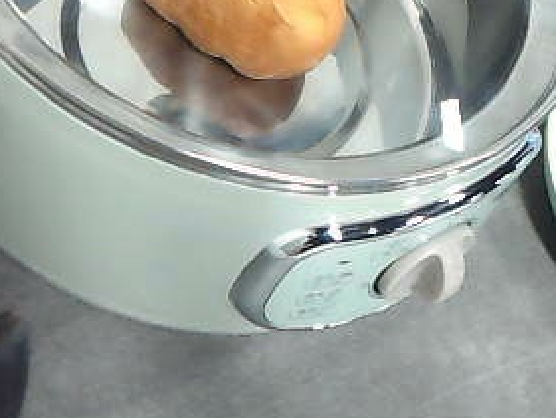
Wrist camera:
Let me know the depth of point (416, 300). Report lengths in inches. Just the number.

16.2

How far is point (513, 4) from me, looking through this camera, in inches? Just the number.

13.7

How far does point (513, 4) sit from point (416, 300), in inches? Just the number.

5.5

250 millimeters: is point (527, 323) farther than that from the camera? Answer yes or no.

Yes.

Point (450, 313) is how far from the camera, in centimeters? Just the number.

41.2

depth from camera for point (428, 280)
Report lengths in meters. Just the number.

0.309

